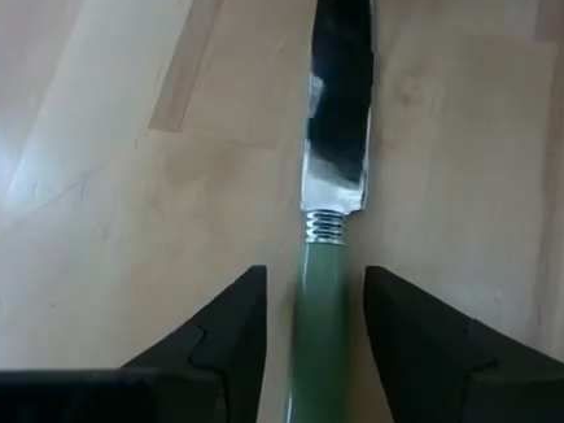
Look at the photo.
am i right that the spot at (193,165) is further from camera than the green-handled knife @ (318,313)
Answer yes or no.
yes

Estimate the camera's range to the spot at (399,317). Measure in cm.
8.1 centimetres

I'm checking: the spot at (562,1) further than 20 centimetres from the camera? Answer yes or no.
no

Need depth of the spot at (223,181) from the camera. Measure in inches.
4.8 inches

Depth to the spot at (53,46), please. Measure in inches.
5.8 inches

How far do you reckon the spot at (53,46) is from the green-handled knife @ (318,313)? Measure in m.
0.130 metres

